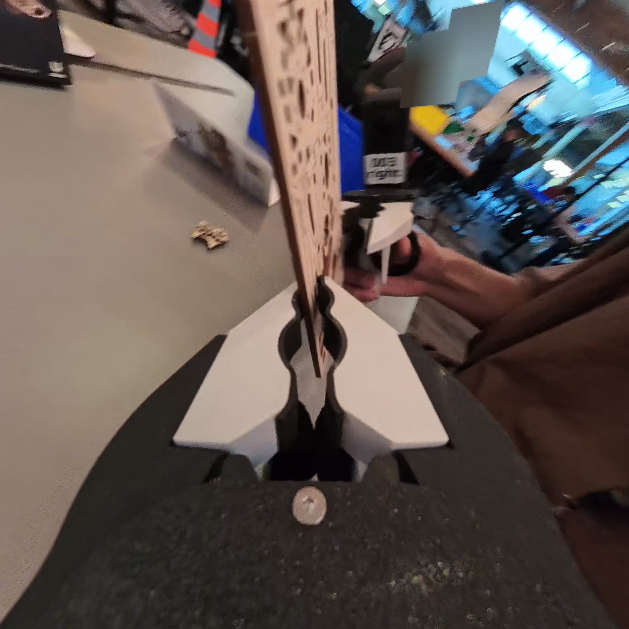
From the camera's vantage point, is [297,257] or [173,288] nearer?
[297,257]

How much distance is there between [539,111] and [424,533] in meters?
6.899

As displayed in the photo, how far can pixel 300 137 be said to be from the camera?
0.091 metres

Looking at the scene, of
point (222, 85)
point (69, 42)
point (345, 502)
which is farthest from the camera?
point (222, 85)

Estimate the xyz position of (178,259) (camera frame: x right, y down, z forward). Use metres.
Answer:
(-0.128, -0.052, 0.263)

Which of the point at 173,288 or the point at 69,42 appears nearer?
the point at 173,288

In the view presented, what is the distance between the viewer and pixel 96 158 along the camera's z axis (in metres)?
0.287

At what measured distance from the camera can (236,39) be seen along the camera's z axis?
2.751 metres

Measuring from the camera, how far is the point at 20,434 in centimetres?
14.3

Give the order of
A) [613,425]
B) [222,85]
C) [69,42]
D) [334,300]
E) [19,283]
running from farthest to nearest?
[222,85], [69,42], [613,425], [19,283], [334,300]

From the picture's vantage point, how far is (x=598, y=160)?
4.636 m

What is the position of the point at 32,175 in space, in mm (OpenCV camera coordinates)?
(-241, -119, 238)

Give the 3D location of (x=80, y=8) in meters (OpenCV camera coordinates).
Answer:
(-1.676, -2.184, 1.972)

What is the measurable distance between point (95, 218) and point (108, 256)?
46 millimetres

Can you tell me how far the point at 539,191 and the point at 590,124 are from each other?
202.7cm

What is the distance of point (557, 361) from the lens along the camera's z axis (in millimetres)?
264

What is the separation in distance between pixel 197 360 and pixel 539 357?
0.326 metres

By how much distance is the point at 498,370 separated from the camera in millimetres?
314

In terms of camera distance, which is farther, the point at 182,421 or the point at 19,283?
the point at 19,283

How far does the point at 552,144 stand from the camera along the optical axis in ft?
16.071

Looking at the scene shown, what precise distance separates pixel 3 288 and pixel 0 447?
0.101m

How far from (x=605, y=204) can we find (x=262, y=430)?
6305 mm

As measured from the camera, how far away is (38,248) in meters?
0.204
